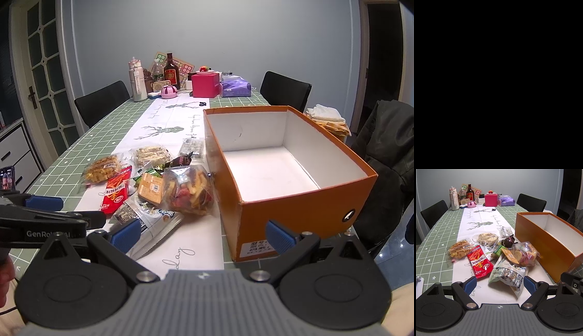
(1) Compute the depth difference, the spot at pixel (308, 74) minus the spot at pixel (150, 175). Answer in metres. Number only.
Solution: 0.697
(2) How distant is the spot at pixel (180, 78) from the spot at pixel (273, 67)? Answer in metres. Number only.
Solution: 0.602
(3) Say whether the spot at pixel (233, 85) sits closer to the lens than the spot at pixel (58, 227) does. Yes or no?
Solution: No.
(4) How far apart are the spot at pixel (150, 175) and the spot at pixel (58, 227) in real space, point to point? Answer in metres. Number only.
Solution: 0.237
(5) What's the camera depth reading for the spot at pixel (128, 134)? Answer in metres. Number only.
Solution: 0.614
